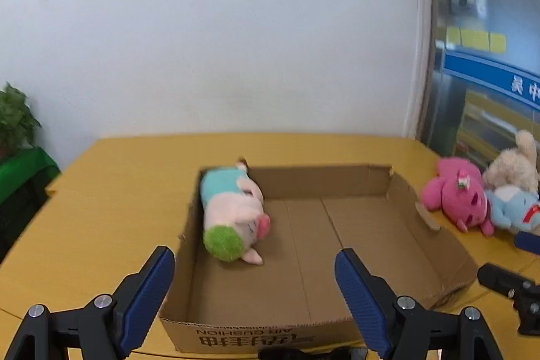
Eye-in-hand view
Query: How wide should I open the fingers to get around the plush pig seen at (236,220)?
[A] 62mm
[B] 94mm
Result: [B] 94mm
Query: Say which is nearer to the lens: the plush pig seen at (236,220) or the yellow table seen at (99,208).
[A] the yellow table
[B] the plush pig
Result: [B] the plush pig
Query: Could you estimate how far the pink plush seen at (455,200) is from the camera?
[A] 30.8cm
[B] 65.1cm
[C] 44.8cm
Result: [C] 44.8cm
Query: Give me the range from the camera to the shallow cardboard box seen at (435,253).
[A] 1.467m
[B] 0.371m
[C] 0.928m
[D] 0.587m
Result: [B] 0.371m
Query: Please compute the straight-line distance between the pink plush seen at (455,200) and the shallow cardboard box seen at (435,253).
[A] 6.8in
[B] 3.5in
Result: [A] 6.8in
